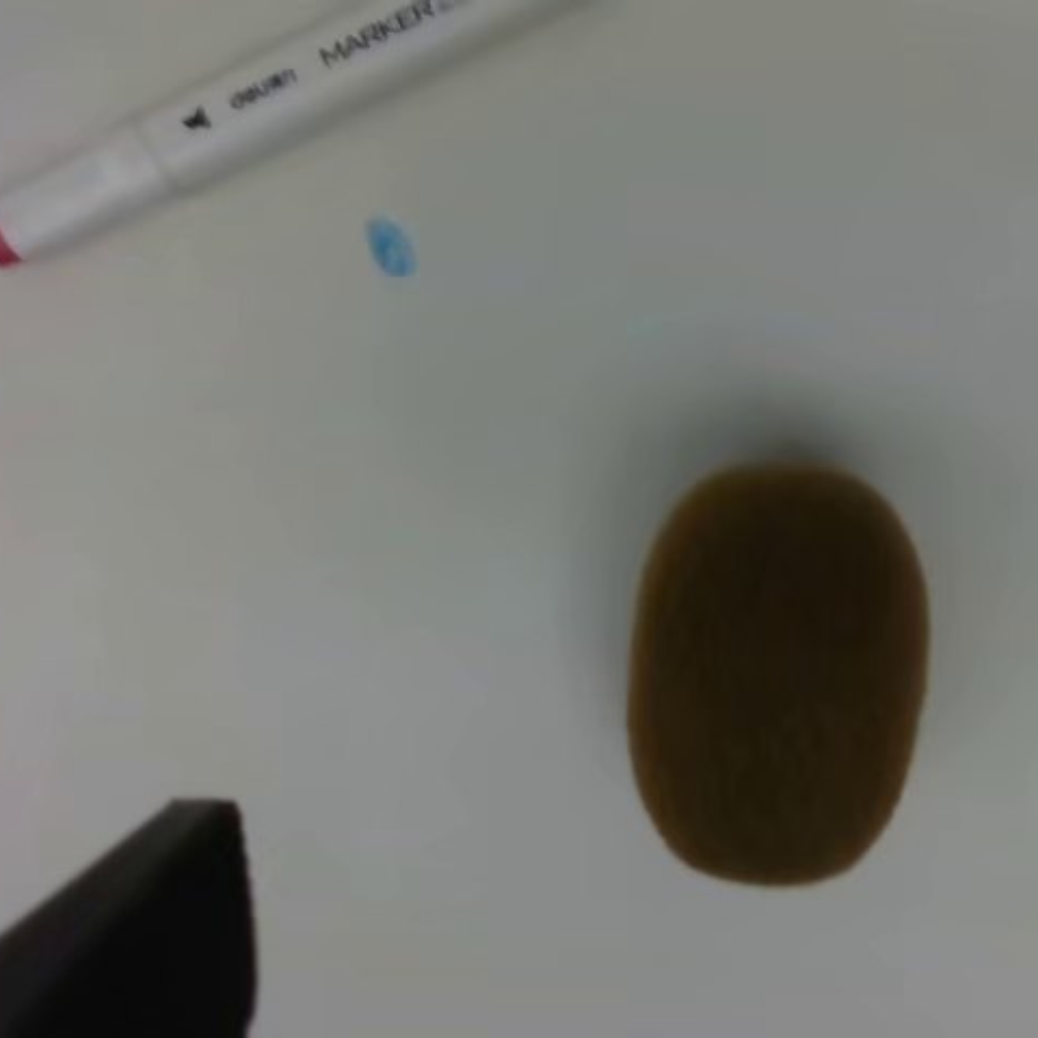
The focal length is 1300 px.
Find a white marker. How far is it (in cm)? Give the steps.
Location: (375, 48)
Edges: (242, 68), (281, 143)
Size in the image = √((281 − 242)² + (143 − 68)²) = 85 px
Real size ≈ 1.6 cm
Distance from the camera = focal length × real size / size in the image = 1300 × 1.6 / 85 = 24.5 cm
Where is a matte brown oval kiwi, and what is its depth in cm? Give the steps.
Location: (783, 626)
Edges: (763, 883), (793, 467)
Size in the image = √((793 − 763)² + (883 − 467)²) = 417 px
Real size ≈ 7.7 cm
Distance from the camera = focal length × real size / size in the image = 1300 × 7.7 / 417 = 24.0 cm
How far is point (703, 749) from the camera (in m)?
0.236
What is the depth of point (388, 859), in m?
0.278
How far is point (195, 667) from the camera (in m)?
0.268
